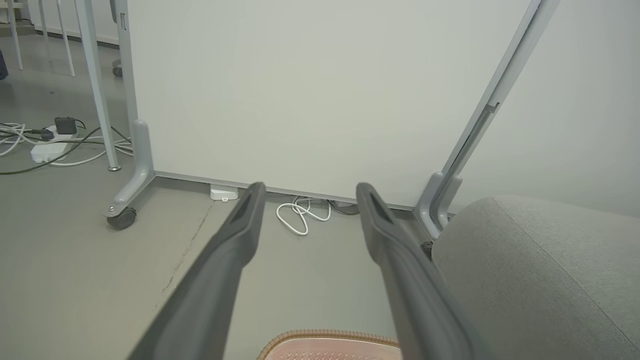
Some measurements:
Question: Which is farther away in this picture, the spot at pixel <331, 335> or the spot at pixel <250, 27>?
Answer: The spot at pixel <250, 27>.

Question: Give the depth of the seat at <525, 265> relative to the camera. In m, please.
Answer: About 0.420 metres.

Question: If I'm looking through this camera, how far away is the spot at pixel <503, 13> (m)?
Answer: About 0.603 metres.

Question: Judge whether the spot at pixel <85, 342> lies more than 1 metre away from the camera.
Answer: No.

